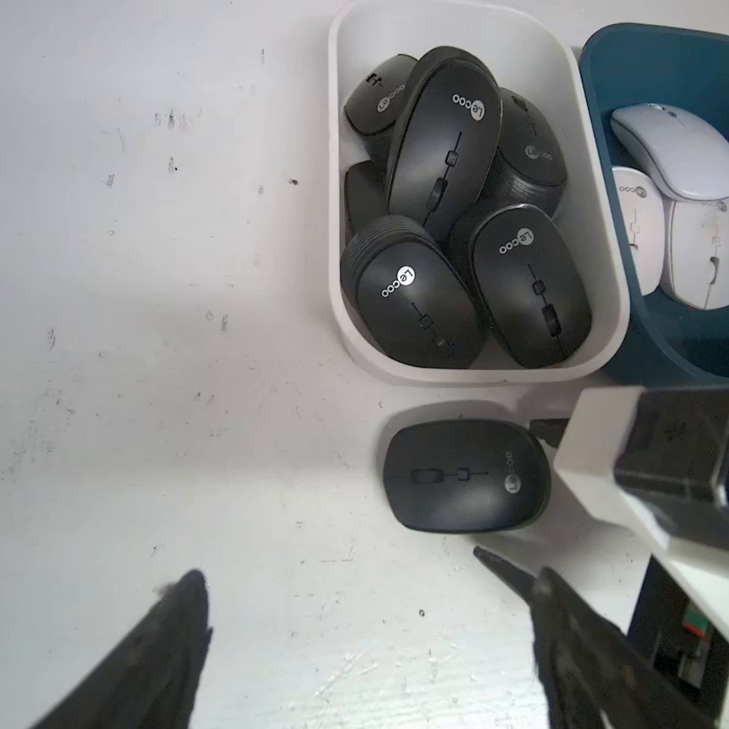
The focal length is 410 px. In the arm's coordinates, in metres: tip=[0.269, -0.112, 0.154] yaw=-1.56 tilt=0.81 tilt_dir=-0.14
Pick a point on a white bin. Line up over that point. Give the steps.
White bin: pixel (376, 28)
Where the gripper would land: (329, 540)
Error right in the picture ~ 0.022 m
Error up in the picture ~ 0.304 m
Picture right, in the arm's axes = (cos(yaw), sin(yaw)) = (cos(-1.56), sin(-1.56)) = (0.011, -1.000)
Picture up, in the arm's axes = (-sin(yaw), cos(yaw)) = (1.000, 0.011)
Move = error right * picture right + error up * picture up = 0.022 * (0.011, -1.000) + 0.304 * (1.000, 0.011) = (0.304, -0.019) m
Target = tip + move = (0.269, -0.112) + (0.304, -0.019) = (0.573, -0.131) m
Length of the move = sqrt(0.304**2 + (-0.019)**2) = 0.305 m
Lined up before moving (within 0.02 m)? 0.305 >= 0.02, so no
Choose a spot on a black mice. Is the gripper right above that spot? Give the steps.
Black mice: pixel (465, 472)
Where the gripper would land: (329, 540)
Error right in the picture ~ 0.073 m
Error up in the picture ~ 0.033 m
Picture right, in the arm's axes = (cos(yaw), sin(yaw)) = (cos(-1.56), sin(-1.56)) = (0.011, -1.000)
Picture up, in the arm's axes = (-sin(yaw), cos(yaw)) = (1.000, 0.011)
Move = error right * picture right + error up * picture up = 0.073 * (0.011, -1.000) + 0.033 * (1.000, 0.011) = (0.034, -0.073) m
Target = tip + move = (0.269, -0.112) + (0.034, -0.073) = (0.303, -0.185) m
Length of the move = sqrt(0.034**2 + (-0.073)**2) = 0.081 m
Lined up (within 0.02 m)? 0.081 >= 0.02, so no
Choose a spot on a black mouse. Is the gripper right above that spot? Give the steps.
Black mouse: pixel (509, 254)
Where the gripper would land: (329, 540)
Error right in the picture ~ 0.091 m
Error up in the picture ~ 0.137 m
Picture right, in the arm's axes = (cos(yaw), sin(yaw)) = (cos(-1.56), sin(-1.56)) = (0.011, -1.000)
Picture up, in the arm's axes = (-sin(yaw), cos(yaw)) = (1.000, 0.011)
Move = error right * picture right + error up * picture up = 0.091 * (0.011, -1.000) + 0.137 * (1.000, 0.011) = (0.138, -0.089) m
Target = tip + move = (0.269, -0.112) + (0.138, -0.089) = (0.407, -0.201) m
Length of the move = sqrt(0.138**2 + (-0.089)**2) = 0.164 m
Lined up (within 0.02 m)? 0.164 >= 0.02, so no
